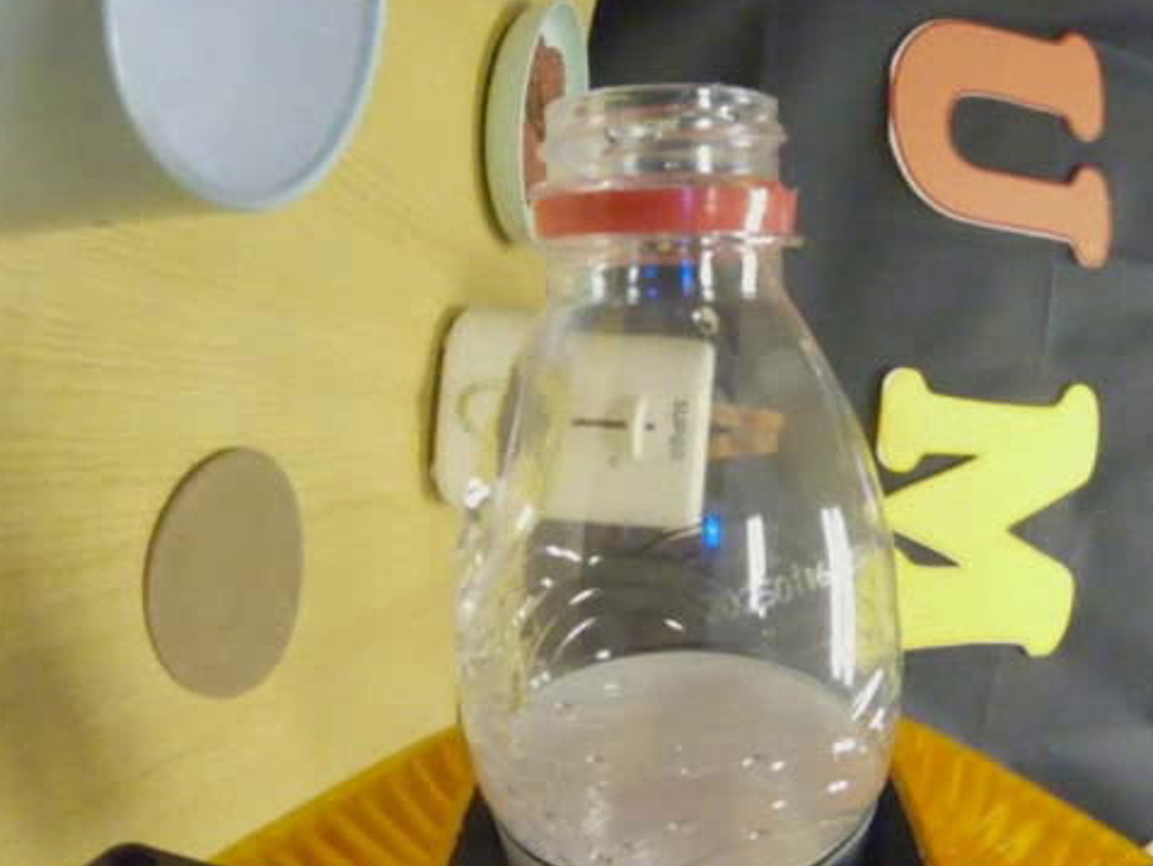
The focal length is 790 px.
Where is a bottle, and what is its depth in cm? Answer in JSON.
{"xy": [678, 559], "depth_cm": 8.7}
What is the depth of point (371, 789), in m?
0.102
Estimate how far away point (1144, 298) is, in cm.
88.8
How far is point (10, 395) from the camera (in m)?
0.162
